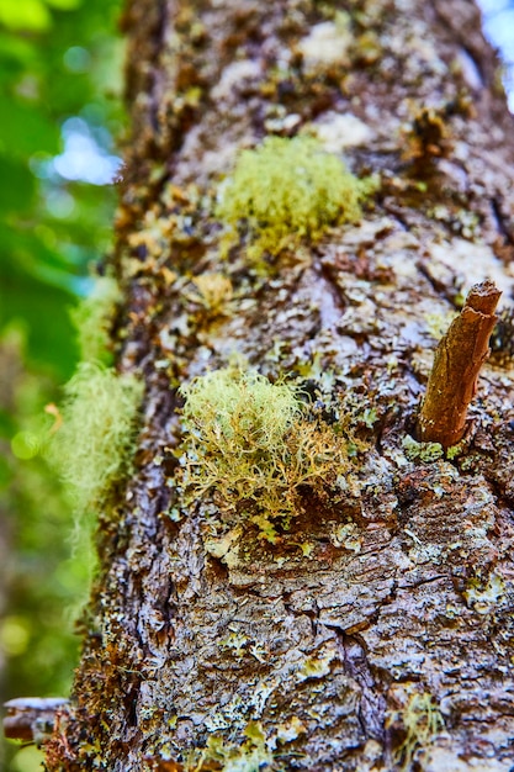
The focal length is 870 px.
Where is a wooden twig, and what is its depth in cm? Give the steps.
Position in the image: (457, 368)
Edges: (433, 442), (488, 281)
Size in the image = √((488 - 433)² + (442 - 281)²) = 170 px
Real size ≈ 5.2 cm
Depth = focal length × real size / size in the image = 870 × 5.2 / 170 = 26.6 cm
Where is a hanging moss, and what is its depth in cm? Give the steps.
Position in the image: (289, 195)
Edges: (217, 212), (369, 180)
Size in the image = √((369 - 217)² + (212 - 180)²) = 155 px
Real size ≈ 6.5 cm
Depth = focal length × real size / size in the image = 870 × 6.5 / 155 = 36.5 cm
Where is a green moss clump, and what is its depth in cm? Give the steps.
Position in the image: (255, 445)
Edges: (181, 391), (319, 493)
Size in the image = √((319 - 181)² + (493 - 391)²) = 172 px
Real size ≈ 5.6 cm
Depth = focal length × real size / size in the image = 870 × 5.6 / 172 = 28.3 cm
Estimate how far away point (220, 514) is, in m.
0.29
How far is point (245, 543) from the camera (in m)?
0.28
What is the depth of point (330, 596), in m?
0.27
